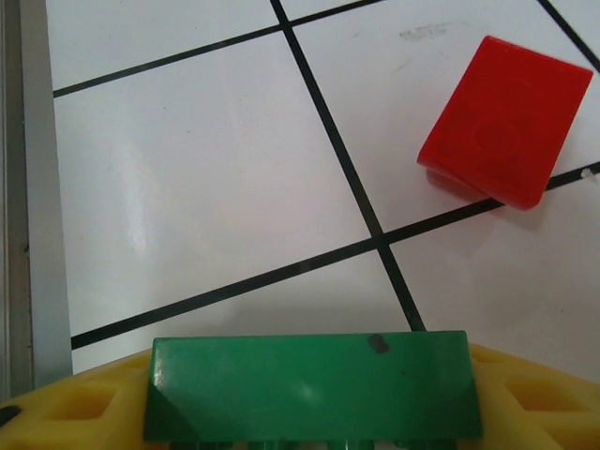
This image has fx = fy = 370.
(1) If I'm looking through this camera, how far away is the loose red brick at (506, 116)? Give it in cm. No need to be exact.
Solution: Estimated at 10 centimeters.
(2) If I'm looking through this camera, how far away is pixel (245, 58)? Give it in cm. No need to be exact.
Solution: Estimated at 15 centimeters.
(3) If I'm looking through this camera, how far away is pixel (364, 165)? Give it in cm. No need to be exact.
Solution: Estimated at 13 centimeters.
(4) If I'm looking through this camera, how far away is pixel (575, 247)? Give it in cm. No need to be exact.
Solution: Estimated at 11 centimeters.
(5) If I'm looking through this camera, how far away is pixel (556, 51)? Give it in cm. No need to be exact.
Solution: Estimated at 14 centimeters.
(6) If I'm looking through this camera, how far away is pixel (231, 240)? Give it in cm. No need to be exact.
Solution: Estimated at 12 centimeters.
